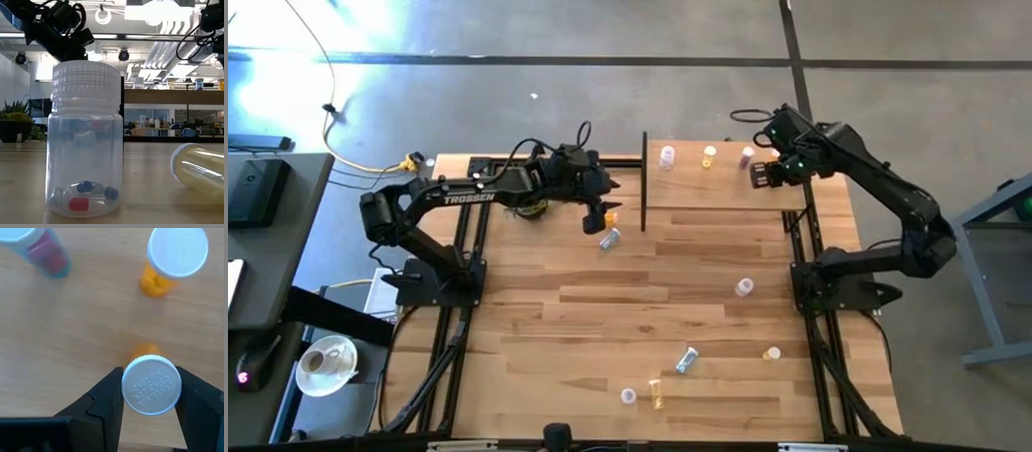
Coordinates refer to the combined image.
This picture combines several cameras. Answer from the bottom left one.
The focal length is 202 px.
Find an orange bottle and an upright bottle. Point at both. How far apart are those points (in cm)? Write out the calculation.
Orange bottle: at (168, 261), depth ~ 8.6 cm
Upright bottle: at (152, 385), depth ~ 8.9 cm
Gap in the image plane ~ 5.4 cm
Depth gap = 8.9 - 8.6 = 0.3 cm
Total distance = sqrt(gap in the image plane**2 + depth gap**2) = sqrt(5.4**2 + 0.3**2) = 5.4 cm
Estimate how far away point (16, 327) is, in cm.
14.3
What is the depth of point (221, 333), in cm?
15.1
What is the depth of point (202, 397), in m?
0.071
